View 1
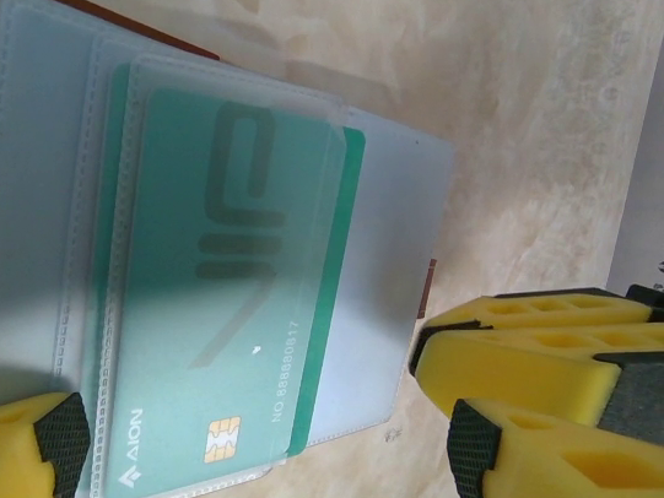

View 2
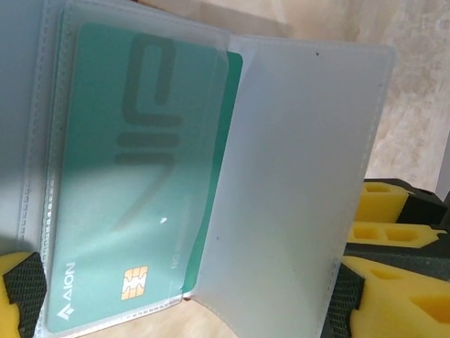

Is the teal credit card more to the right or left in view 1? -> left
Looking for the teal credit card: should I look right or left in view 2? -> left
